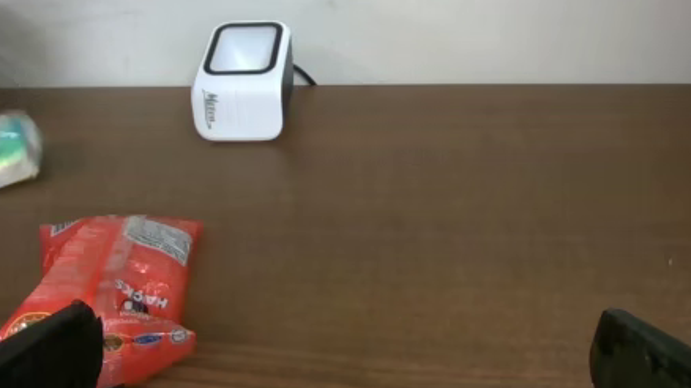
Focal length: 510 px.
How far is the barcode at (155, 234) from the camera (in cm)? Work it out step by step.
Real size ≈ 4.5 cm
Endpoints: (127, 221), (188, 250)
Size in the image = √((188 - 127)² + (250 - 221)²) = 68 px
Depth = focal length × real size / size in the image = 510 × 4.5 / 68 = 33.8 cm
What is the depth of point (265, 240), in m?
0.380
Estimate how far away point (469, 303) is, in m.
0.317
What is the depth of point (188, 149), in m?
0.509
